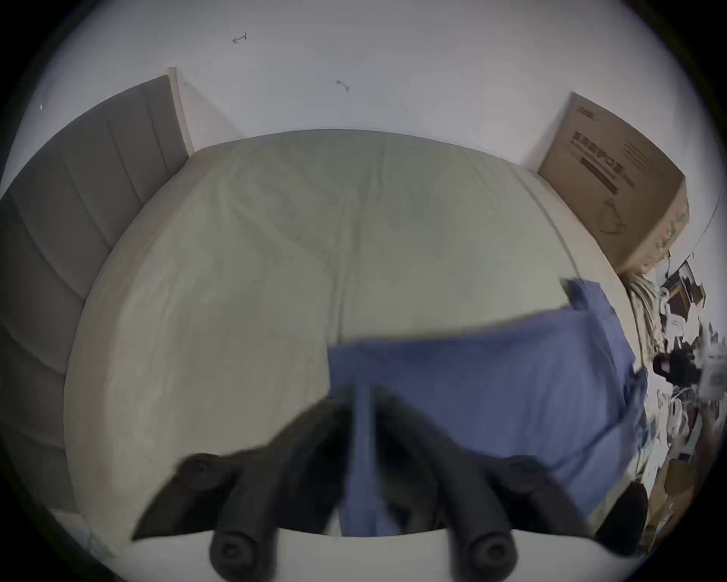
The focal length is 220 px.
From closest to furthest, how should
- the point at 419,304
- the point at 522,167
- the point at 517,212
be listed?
the point at 419,304
the point at 517,212
the point at 522,167

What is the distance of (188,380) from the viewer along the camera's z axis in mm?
167

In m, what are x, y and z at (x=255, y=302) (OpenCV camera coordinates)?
(-0.123, 0.012, 0.226)

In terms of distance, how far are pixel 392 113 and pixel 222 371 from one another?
2.690 feet

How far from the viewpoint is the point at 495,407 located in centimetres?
17.7

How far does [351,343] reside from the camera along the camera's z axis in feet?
0.694

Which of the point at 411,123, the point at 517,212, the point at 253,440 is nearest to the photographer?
the point at 253,440

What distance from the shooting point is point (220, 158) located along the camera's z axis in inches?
18.07

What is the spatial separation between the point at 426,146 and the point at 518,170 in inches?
16.99

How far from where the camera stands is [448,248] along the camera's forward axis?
301 millimetres

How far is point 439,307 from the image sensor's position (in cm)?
24.5

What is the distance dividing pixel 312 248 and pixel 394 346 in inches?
6.40

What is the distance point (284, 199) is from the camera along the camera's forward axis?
1.100ft

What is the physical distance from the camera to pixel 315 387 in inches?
7.25

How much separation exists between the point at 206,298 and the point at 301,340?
0.140 metres

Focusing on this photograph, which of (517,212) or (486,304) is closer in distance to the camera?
(486,304)

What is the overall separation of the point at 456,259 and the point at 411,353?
0.162 metres

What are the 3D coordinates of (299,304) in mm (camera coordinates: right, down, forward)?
(-71, 14, 230)

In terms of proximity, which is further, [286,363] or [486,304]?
[486,304]

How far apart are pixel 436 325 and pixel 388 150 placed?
0.500 m

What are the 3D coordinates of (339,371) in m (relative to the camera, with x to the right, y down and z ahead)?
(-0.023, 0.075, 0.193)

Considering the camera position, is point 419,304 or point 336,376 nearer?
point 336,376

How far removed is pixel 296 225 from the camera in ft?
0.982
